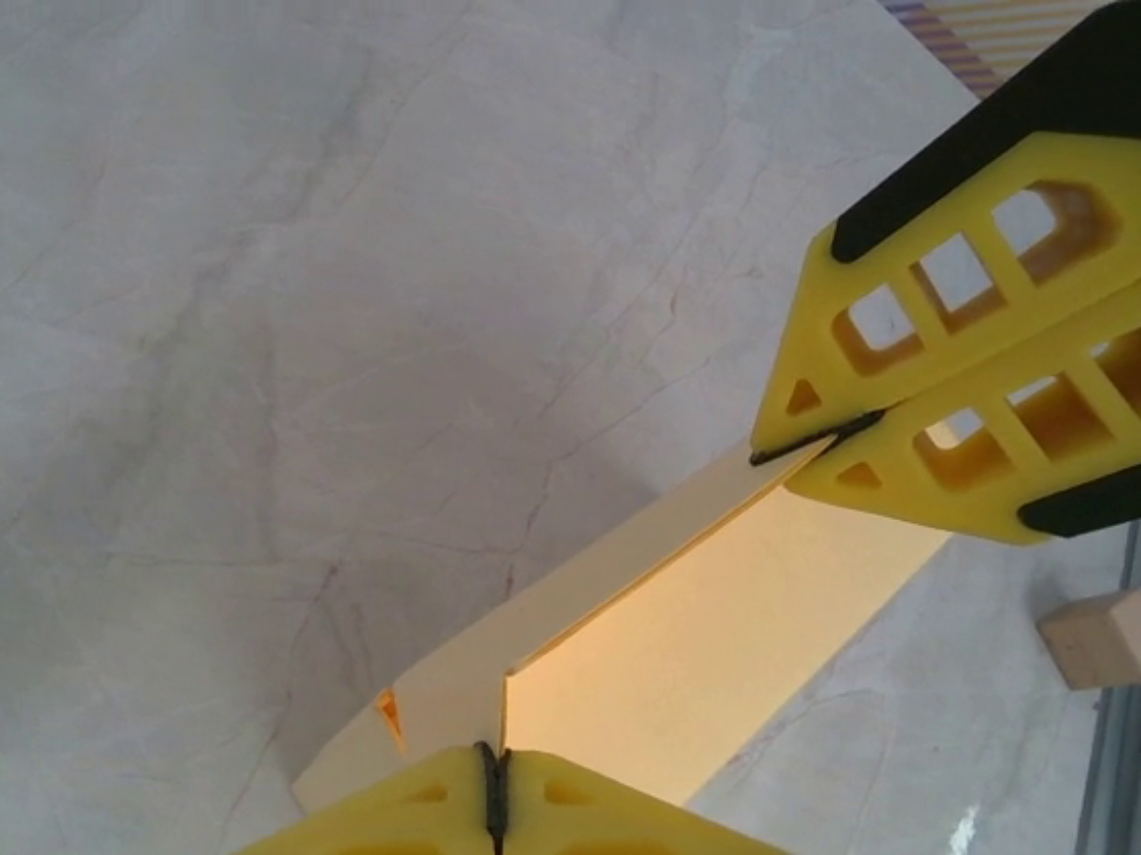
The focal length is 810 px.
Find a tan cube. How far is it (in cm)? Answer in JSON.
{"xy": [1101, 639], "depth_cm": 31.6}
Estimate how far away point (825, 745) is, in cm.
27.2
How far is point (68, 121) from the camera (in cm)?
24.1
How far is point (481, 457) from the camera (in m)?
0.257
